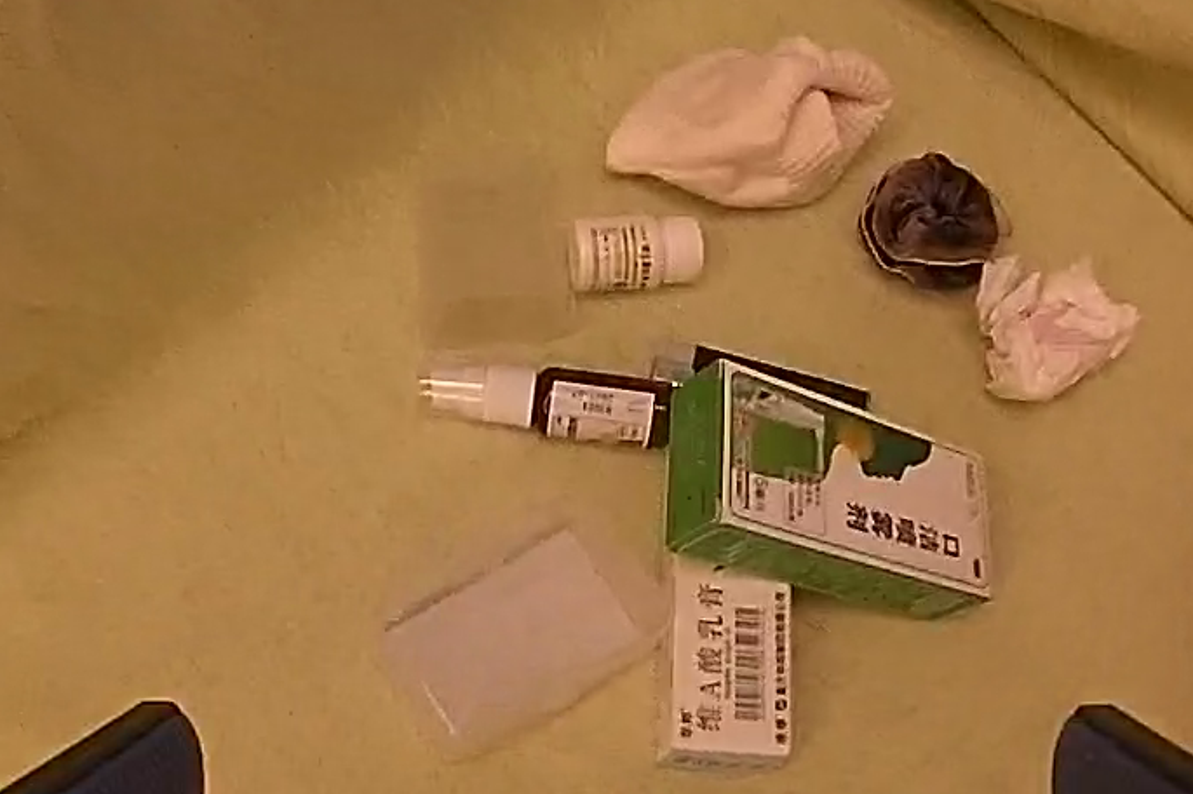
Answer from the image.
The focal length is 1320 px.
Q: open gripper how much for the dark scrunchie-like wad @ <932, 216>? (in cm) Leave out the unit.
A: 5.3
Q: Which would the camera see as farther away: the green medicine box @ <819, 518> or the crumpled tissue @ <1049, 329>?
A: crumpled tissue
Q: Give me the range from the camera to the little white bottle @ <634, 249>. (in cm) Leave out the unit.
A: 46.4
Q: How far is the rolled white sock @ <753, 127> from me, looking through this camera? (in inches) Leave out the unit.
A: 18.4
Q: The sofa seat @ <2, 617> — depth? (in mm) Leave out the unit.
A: 397
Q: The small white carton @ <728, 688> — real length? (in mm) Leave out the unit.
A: 61
